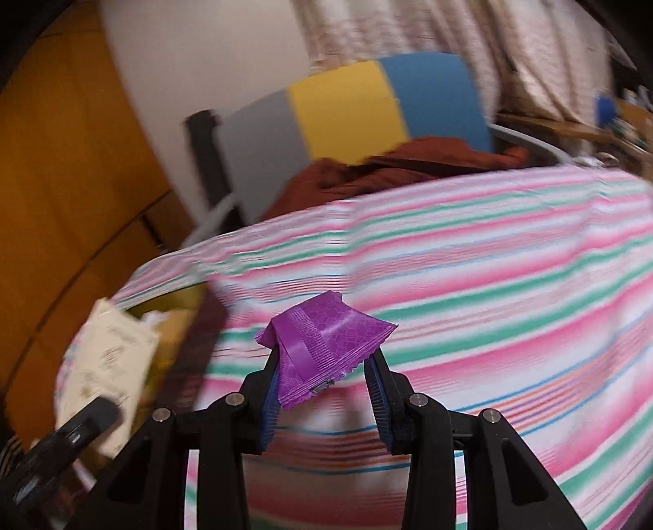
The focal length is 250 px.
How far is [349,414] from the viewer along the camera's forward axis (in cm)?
16.1

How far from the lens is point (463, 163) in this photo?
451 millimetres

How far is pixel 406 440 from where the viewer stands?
62 millimetres

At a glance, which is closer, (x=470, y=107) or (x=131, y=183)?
(x=470, y=107)

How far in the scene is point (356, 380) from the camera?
0.183 metres

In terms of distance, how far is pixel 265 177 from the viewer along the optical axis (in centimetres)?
94.1

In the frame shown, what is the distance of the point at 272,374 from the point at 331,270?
8.48 inches

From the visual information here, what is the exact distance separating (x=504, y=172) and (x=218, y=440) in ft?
1.790

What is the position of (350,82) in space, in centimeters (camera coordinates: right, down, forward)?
(9.5, -76.4, 71.3)

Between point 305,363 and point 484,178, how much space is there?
45.4 centimetres

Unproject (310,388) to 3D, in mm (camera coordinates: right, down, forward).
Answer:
(-6, 41, 93)

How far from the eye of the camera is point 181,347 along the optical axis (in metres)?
0.208

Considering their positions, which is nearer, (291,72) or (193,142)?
(291,72)

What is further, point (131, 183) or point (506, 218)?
point (131, 183)

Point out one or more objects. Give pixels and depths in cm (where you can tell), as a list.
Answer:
- striped cloth [510,294]: 18.2 cm
- crumpled purple packet [323,347]: 10.0 cm
- wooden wall [61,184]

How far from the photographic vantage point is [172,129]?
1004 millimetres

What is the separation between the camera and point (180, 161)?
3.749 feet

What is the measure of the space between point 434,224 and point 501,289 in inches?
5.42
